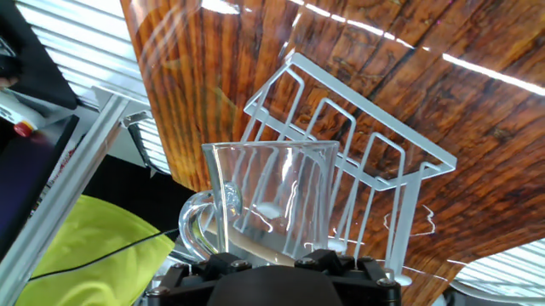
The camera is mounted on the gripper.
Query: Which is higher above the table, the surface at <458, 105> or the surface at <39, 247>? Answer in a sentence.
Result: Of the surface at <458, 105> and the surface at <39, 247>, the surface at <39, 247> is higher.
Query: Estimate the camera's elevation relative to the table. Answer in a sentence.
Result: The lens's height over the table is 10.6 inches.
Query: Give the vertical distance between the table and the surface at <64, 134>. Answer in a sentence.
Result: The surface at <64, 134> is 3.2 inches above the table.
